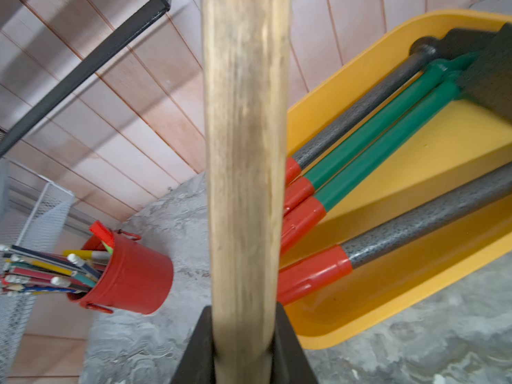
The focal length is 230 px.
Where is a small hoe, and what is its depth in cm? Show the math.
Location: (245, 149)
Opposite edges: (208, 176), (284, 176)
Apparent size = 284 - 208 = 76 px
Actual size ≈ 1.9 cm
Depth = focal length × actual size / apparent size = 230 × 1.9 / 76 = 5.8 cm
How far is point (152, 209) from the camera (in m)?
0.506
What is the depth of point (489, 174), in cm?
19.3
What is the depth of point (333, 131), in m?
0.273
